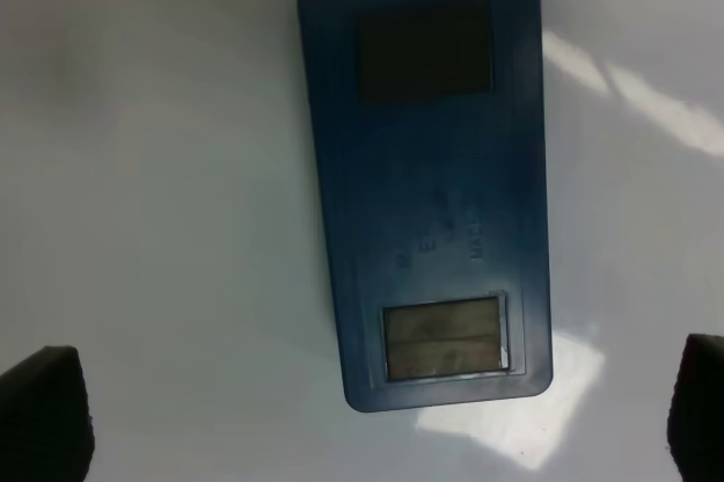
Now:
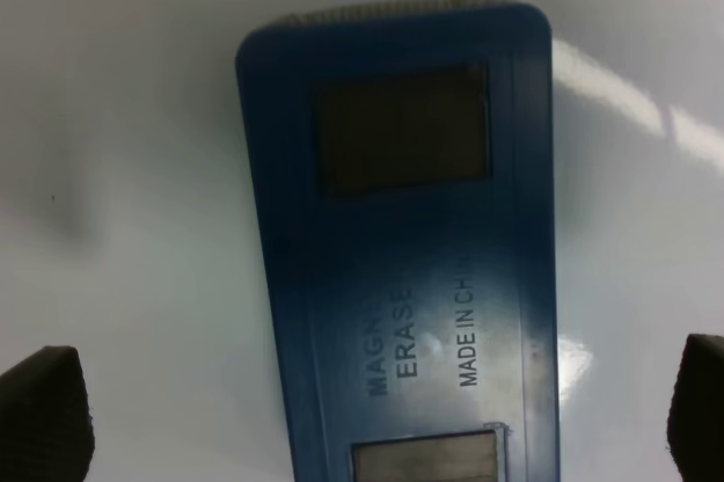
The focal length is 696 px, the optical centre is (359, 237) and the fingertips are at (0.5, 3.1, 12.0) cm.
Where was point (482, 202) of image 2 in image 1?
[486, 112]
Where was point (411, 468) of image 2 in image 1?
[431, 328]
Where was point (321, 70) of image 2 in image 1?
[363, 2]
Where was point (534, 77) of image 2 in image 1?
[527, 6]
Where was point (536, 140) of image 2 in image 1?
[530, 63]
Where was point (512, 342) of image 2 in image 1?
[511, 225]
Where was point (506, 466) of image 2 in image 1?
[507, 326]
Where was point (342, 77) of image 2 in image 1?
[379, 7]
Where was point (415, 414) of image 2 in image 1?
[433, 282]
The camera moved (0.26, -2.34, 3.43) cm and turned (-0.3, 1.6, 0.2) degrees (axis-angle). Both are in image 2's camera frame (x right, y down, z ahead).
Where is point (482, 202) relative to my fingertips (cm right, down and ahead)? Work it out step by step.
Match in image 1: (486, 112)
Lens distortion: small
With the camera's turn undone = (486, 112) rotated by (0.3, -1.6, -0.2) degrees = (466, 108)
Disparity in y = 108 − 202 = -94 px
Pixels from centre = 108 − 237 = -129 px
Depth = (focal length × move down − pixels from centre × move ahead) ÷ disparity = (696 × (-2.34) − (-129) × 3.43) ÷ (-94) = (-1628.64 − (-442.47)) ÷ (-94) = -1186.17 ÷ (-94) = 12.6 cm
Right of the camera = (x − centre x) × depth ÷ focal length = (482 − 359) × 12.6 ÷ 696 = 2.2 cm
Down from the camera = (y − centre y) × depth ÷ focal length = (202 − 237) × 12.6 ÷ 696 = -0.6 cm
From the fingertips = (right, down, depth) − fingertips = (2.2, -0.6, 12.6) − (0.5, 3.1, 12.0) = (1.7, -3.7, 0.6) cm
Between the fingers? no
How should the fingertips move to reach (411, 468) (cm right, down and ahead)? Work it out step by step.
Match in image 1: (431, 328)
Lens distortion: small
With the camera's turn undone = (431, 328) rotated by (0.3, -1.6, -0.2) degrees = (412, 324)
Disparity in y = 324 − 468 = -144 px
Pixels from centre = 324 − 237 = 87 px
Depth = (focal length × move down − pixels from centre × move ahead) ÷ disparity = (696 × (-2.34) − 87 × 3.43) ÷ (-144) = (-1628.64 − 298.41) ÷ (-144) = -1927.05 ÷ (-144) = 13.4 cm
Right of the camera = (x − centre x) × depth ÷ focal length = (411 − 359) × 13.4 ÷ 696 = 1.0 cm
Down from the camera = (y − centre y) × depth ÷ focal length = (468 − 237) × 13.4 ÷ 696 = 4.4 cm
From the fingertips = (right, down, depth) − fingertips = (1.0, 4.4, 13.4) − (0.5, 3.1, 12.0) = (0.5, 1.3, 1.4) cm
Between the fingers? maybe
